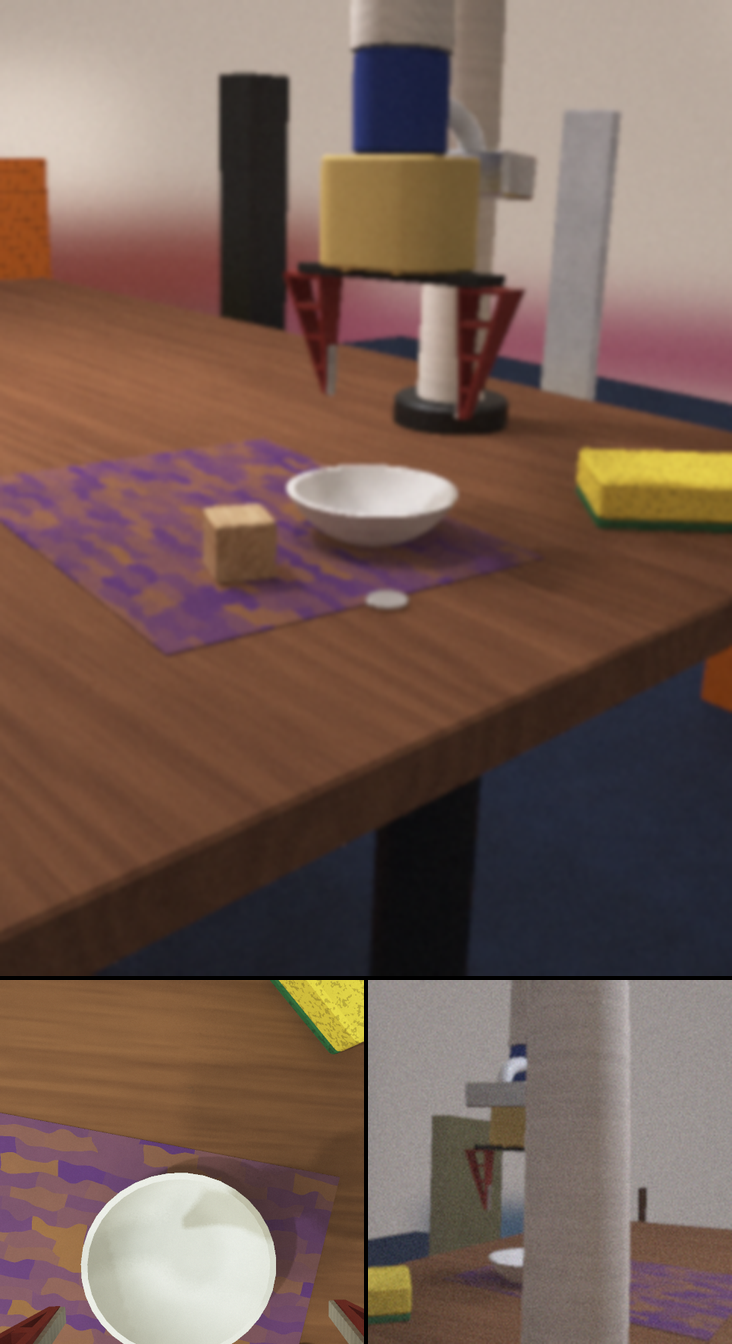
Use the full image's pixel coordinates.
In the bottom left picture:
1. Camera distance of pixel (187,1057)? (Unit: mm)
173
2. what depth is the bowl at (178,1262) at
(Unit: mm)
180
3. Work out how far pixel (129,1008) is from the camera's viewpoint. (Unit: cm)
17.0
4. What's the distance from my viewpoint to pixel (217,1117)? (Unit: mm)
176
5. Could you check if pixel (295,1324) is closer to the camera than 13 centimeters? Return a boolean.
false
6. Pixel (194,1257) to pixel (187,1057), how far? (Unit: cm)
10.6
